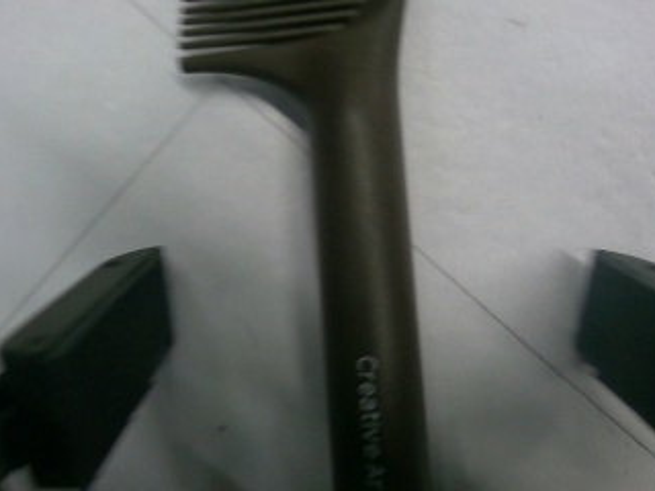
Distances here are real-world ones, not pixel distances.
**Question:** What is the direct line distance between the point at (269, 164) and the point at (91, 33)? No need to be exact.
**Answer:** 2 inches

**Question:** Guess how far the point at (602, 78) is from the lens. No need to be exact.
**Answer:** 4 inches

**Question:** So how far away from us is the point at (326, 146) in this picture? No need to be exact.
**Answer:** 3 inches

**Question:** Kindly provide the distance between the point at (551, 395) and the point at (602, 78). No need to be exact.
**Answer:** 3 inches

